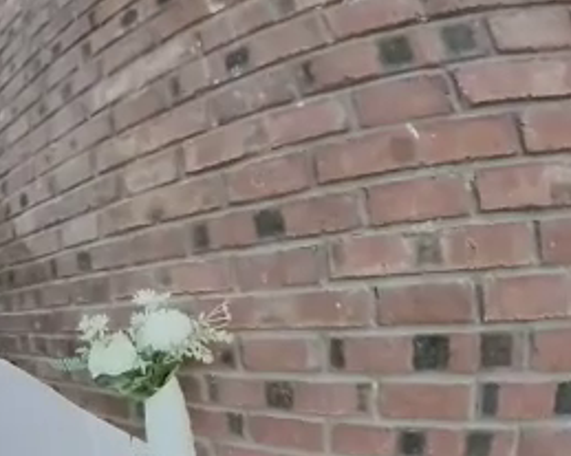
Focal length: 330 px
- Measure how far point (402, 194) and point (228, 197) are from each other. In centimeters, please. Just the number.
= 21.8
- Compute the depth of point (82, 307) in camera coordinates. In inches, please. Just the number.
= 21.0
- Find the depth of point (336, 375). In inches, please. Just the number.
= 16.4
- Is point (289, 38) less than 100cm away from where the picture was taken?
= yep
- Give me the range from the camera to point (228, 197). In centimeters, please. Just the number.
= 46.6
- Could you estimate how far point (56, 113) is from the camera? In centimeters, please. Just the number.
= 56.7
